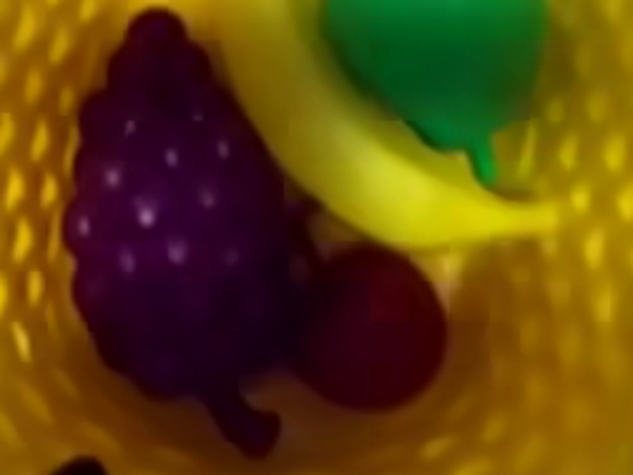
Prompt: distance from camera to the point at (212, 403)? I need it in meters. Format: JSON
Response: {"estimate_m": 0.268}

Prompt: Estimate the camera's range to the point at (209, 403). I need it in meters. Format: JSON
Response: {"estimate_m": 0.268}

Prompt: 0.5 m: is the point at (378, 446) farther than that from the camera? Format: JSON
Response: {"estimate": false}

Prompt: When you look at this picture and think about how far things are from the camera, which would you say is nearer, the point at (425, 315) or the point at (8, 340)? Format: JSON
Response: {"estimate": "point at (8, 340)"}

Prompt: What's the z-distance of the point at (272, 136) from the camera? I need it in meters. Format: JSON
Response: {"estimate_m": 0.275}

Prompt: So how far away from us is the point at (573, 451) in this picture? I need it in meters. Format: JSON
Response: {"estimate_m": 0.234}

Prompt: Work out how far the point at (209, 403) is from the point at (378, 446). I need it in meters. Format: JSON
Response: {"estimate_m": 0.048}

